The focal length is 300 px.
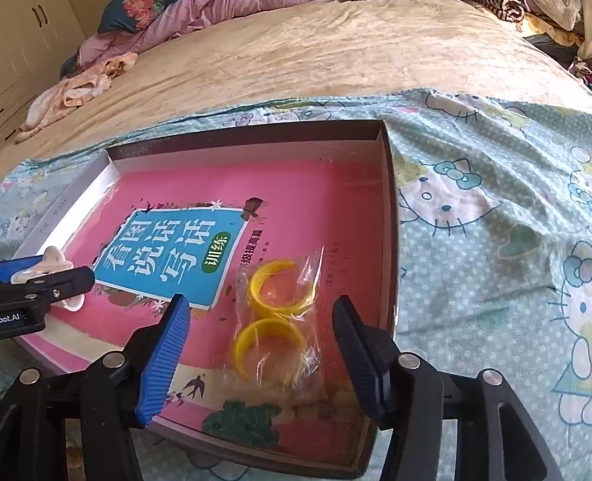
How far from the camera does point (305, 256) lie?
0.186 m

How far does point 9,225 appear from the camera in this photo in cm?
29.6

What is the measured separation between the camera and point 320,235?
0.645 feet

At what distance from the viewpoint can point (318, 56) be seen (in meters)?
0.449

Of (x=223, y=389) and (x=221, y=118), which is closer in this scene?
(x=223, y=389)

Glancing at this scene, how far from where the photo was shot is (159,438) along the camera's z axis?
0.124 metres

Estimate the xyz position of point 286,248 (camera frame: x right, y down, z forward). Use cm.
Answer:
(-0.6, 0.5, 19.4)

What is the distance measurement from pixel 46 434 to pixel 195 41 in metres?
1.144

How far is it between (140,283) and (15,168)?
55.1 centimetres

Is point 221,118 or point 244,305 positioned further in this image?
point 221,118

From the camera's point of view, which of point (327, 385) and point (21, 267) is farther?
point (21, 267)

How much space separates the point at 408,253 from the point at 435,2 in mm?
1153

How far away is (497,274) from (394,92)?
26.4cm

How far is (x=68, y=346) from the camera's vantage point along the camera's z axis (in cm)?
16.3

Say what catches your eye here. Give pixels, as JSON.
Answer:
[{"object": "Hello Kitty sheet", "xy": [534, 248]}]

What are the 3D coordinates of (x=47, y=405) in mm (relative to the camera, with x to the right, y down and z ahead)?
(-62, 45, 49)

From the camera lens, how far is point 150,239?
0.219 m

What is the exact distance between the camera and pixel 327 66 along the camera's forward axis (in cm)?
41.1
